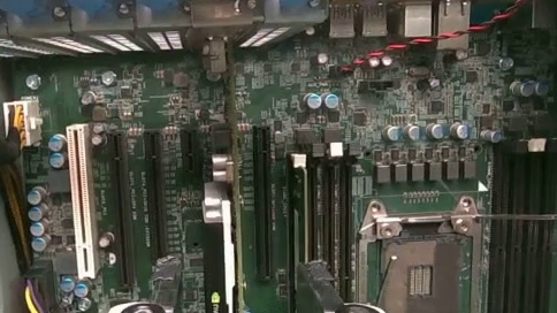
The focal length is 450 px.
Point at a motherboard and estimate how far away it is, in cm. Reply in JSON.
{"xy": [344, 145], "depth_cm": 25.0}
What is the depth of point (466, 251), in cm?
27.5
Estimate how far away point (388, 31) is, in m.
0.245
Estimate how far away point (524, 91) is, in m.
0.258
